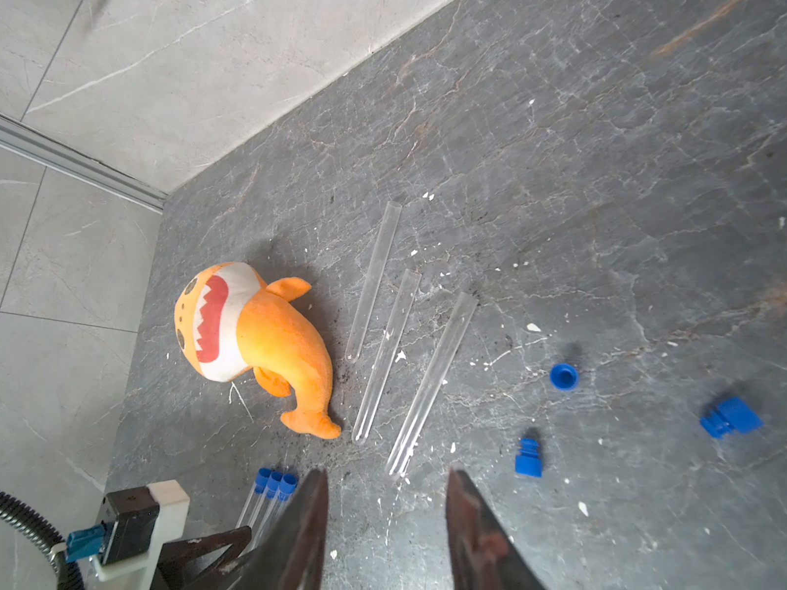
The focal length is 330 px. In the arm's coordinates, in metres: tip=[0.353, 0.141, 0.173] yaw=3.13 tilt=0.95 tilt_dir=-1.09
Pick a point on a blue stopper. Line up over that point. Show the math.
Blue stopper: pixel (527, 459)
Spot straight below the gripper: (520, 449)
Error right in the image ≈ 0.003 m
Error up in the image ≈ -0.005 m
Image right, in the arm's axes = (cos(yaw), sin(yaw)) = (cos(3.13), sin(3.13)) = (-1.000, 0.012)
Image up, in the arm's axes = (-sin(yaw), cos(yaw)) = (-0.012, -1.000)
Move = error right × image right + error up × image up = 0.003 × (-1.000, 0.012) + (-0.005) × (-0.012, -1.000) = (-0.003, 0.005) m
New position = tip + move = (0.353, 0.141) + (-0.003, 0.005) = (0.350, 0.146) m
Distance to move = √((-0.003)² + 0.005²) = 0.006 m
Lined up already (within 0.02 m)? 0.006 < 0.02, so yes
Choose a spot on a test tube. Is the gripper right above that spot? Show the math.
Test tube: pixel (264, 472)
Spot straight below the gripper: (520, 449)
Error right in the image ≈ -0.262 m
Error up in the image ≈ -0.033 m
Image right, in the arm's axes = (cos(yaw), sin(yaw)) = (cos(3.13), sin(3.13)) = (-1.000, 0.012)
Image up, in the arm's axes = (-sin(yaw), cos(yaw)) = (-0.012, -1.000)
Move = error right × image right + error up × image up = -0.262 × (-1.000, 0.012) + (-0.033) × (-0.012, -1.000) = (0.262, 0.030) m
New position = tip + move = (0.353, 0.141) + (0.262, 0.030) = (0.615, 0.171) m
Distance to move = √(0.262² + 0.030²) = 0.264 m
Lined up (within 0.02 m)? 0.264 ≥ 0.02, so no
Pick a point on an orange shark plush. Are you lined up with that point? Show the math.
Orange shark plush: pixel (241, 328)
Spot straight below the gripper: (520, 449)
Error right in the image ≈ -0.228 m
Error up in the image ≈ 0.091 m
Image right, in the arm's axes = (cos(yaw), sin(yaw)) = (cos(3.13), sin(3.13)) = (-1.000, 0.012)
Image up, in the arm's axes = (-sin(yaw), cos(yaw)) = (-0.012, -1.000)
Move = error right × image right + error up × image up = -0.228 × (-1.000, 0.012) + 0.091 × (-0.012, -1.000) = (0.227, -0.094) m
New position = tip + move = (0.353, 0.141) + (0.227, -0.094) = (0.580, 0.047) m
Distance to move = √(0.227² + (-0.094)²) = 0.246 m
Lined up (within 0.02 m)? 0.246 ≥ 0.02, so no
